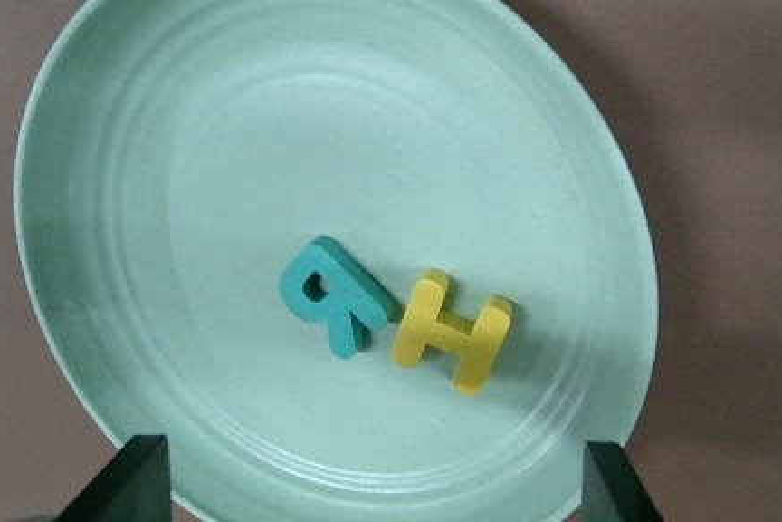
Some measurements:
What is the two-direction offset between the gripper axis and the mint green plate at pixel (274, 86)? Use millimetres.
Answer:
The alignment correction needed for the mint green plate at pixel (274, 86) in the tool frame is 34 millimetres left and 95 millimetres up.
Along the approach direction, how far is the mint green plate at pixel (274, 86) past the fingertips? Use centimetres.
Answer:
5.4 centimetres along the approach axis.
